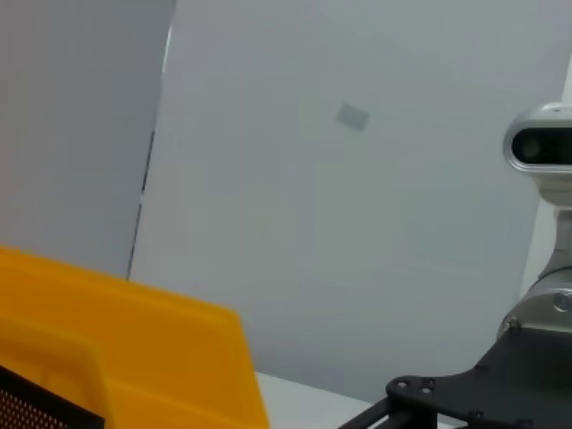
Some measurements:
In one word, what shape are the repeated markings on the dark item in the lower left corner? Dots
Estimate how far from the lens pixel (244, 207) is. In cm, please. Roughly 90.5 cm.
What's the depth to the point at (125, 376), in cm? Close to 52.1 cm.
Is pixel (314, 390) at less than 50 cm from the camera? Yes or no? No.
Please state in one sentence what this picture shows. The picture shows a yellow-orange plastic object in front of pale grey panels, with part of a robotic device and a camera-like unit at the right.
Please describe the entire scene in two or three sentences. A bright yellow-orange object with a smooth surface occupies the lower left, with a dark, perforated-looking item at the corner beside it. On the right are a silver, camera-like unit and black mechanical parts. Plain, pale grey panels fill the background, with a small, darker grey patch on one of them.
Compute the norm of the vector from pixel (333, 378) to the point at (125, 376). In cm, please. Estimated: 41.6 cm.
